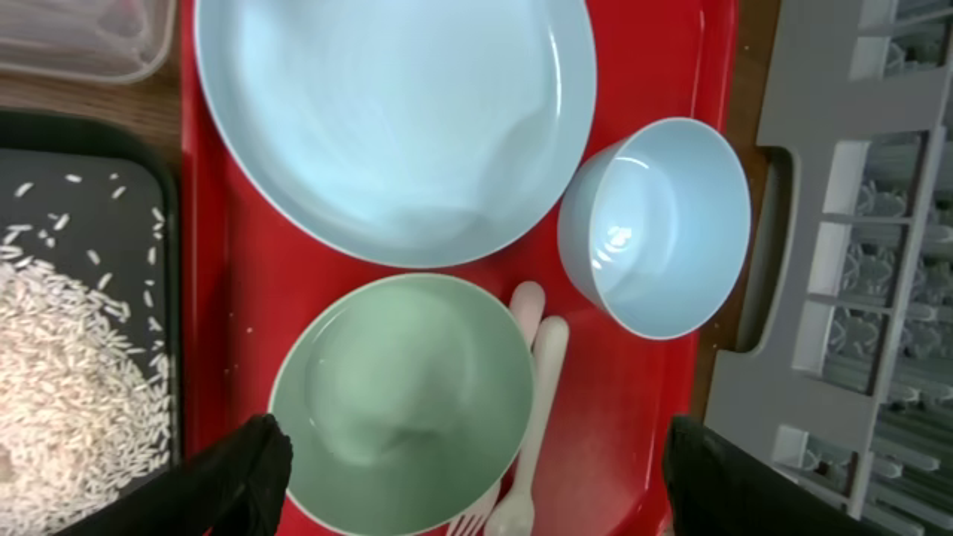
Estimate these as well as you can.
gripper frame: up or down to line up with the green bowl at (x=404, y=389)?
Down.
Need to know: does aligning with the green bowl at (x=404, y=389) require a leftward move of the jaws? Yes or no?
yes
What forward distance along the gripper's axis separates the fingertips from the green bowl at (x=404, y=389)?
Approx. 0.130 metres.
